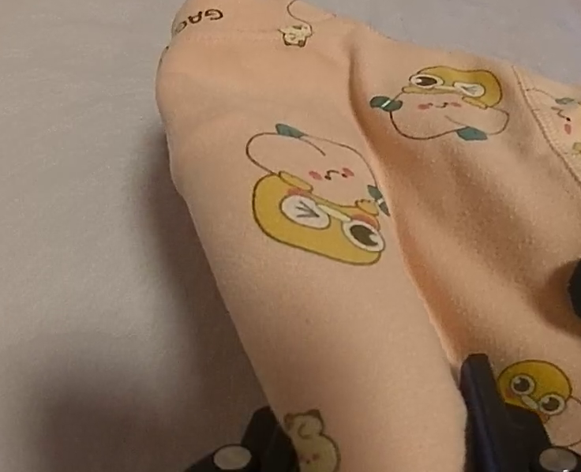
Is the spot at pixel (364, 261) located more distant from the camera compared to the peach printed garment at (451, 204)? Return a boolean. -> False
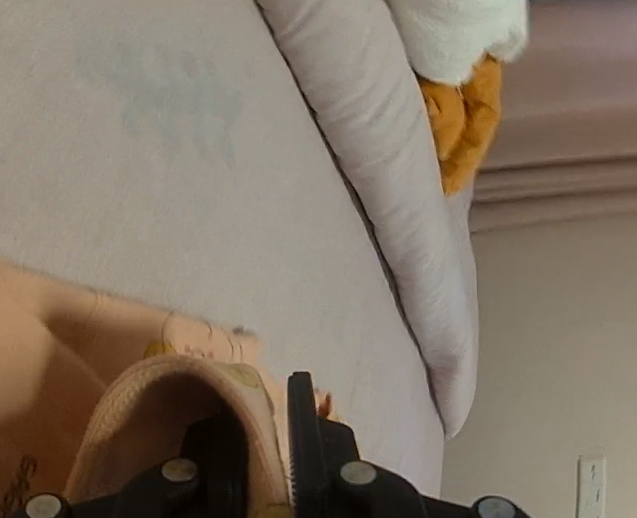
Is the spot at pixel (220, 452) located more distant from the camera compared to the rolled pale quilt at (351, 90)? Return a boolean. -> False
